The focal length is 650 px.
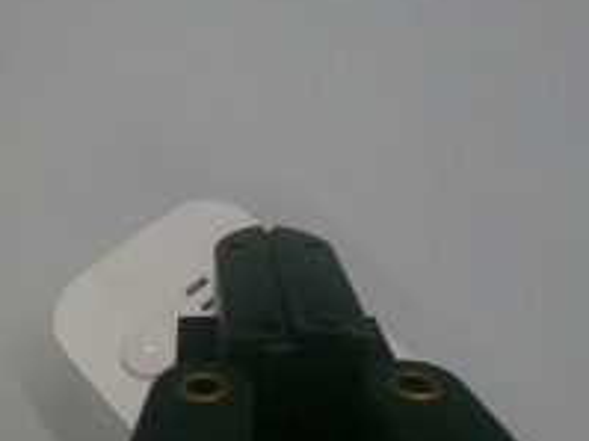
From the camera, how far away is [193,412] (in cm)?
6.5

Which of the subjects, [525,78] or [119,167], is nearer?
[119,167]

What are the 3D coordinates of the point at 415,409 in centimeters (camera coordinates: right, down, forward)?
(1.2, 1.9, 6.7)

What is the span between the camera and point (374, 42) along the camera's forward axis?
0.30 metres

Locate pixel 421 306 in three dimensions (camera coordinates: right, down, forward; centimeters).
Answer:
(4.1, 2.9, 22.2)

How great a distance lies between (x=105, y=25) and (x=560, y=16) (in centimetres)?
21.8

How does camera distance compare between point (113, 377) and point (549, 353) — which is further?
point (549, 353)

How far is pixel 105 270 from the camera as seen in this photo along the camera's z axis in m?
0.17

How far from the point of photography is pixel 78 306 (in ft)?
0.55

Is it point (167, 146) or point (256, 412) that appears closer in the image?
point (256, 412)

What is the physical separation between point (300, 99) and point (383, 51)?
0.170ft

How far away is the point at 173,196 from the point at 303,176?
5.0cm

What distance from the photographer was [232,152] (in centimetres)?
25.1

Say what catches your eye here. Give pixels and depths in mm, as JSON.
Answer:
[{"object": "round button", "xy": [140, 353], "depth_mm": 161}]

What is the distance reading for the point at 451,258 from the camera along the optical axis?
0.776 feet

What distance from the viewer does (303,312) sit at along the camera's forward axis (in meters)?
0.08

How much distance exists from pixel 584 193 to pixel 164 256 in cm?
17.0

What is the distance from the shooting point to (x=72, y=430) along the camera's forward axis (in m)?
0.18
